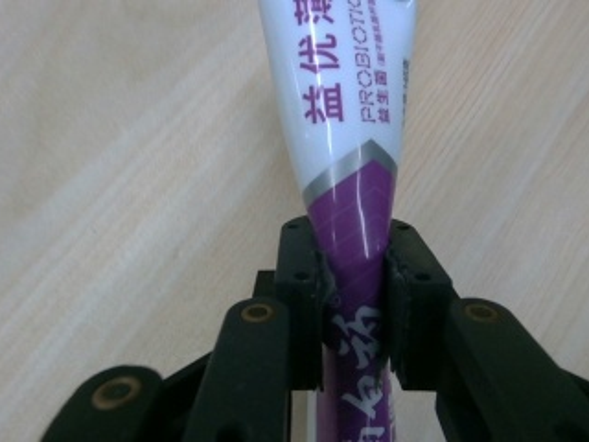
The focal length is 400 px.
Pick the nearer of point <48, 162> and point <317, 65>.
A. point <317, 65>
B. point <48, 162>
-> A
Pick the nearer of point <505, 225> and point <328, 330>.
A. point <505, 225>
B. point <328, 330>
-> B
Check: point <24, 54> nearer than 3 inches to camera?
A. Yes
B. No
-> B
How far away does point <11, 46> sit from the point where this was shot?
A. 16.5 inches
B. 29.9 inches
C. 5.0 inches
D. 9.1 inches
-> C
